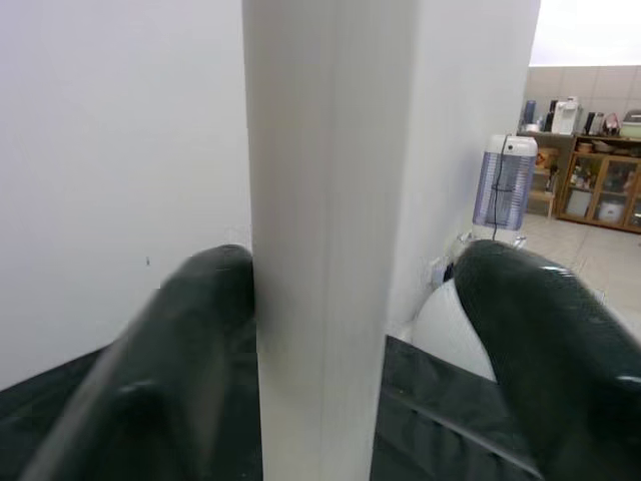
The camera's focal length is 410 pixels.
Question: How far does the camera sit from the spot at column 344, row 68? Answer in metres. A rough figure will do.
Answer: 0.07

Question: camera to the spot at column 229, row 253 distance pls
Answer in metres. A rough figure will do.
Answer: 0.09

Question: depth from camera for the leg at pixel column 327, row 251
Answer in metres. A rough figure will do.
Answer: 0.08

